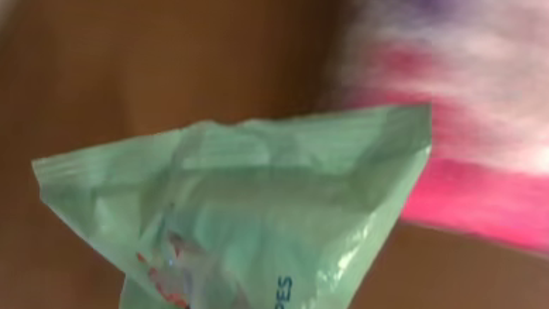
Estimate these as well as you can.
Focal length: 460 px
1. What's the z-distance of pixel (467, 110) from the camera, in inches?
6.6 in, roughly.
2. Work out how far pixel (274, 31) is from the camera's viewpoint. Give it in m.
Roughly 0.248 m from the viewpoint.
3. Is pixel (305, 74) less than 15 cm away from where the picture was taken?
nope
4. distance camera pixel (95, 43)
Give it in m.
About 0.275 m from the camera.
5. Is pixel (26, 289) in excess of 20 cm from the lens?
yep
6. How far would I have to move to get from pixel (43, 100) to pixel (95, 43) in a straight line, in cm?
Estimated: 5.1 cm.
